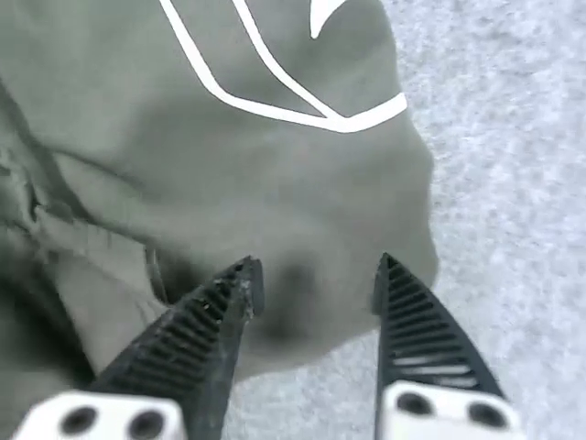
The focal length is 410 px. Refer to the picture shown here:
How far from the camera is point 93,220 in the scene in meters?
0.163

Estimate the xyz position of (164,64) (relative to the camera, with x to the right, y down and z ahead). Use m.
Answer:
(-0.042, -0.051, 0.143)

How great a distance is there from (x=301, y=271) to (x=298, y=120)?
64mm

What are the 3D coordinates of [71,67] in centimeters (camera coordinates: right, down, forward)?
(-7.4, -5.0, 14.3)

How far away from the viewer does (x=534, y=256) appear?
0.632 feet

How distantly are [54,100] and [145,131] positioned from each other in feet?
0.106

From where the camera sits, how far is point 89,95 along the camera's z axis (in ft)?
0.479

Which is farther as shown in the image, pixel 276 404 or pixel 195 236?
pixel 276 404

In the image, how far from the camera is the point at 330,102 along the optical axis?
0.153m

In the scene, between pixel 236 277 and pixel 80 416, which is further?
pixel 236 277

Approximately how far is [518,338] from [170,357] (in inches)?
7.65

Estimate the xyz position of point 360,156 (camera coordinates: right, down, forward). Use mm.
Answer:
(28, -22, 161)

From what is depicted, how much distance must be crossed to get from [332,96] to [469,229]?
8.5cm

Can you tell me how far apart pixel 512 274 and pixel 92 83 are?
0.194 m

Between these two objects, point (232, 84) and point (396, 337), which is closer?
point (396, 337)

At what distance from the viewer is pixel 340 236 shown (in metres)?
0.171

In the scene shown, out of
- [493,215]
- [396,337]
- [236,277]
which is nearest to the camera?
[396,337]

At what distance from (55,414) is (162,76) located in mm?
110

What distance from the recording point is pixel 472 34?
14.6 cm

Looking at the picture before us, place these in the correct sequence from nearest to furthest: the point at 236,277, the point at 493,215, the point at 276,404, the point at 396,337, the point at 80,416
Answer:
the point at 80,416, the point at 396,337, the point at 236,277, the point at 493,215, the point at 276,404

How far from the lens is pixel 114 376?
0.084 meters

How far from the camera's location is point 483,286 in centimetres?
19.7

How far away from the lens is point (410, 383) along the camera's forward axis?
81 mm
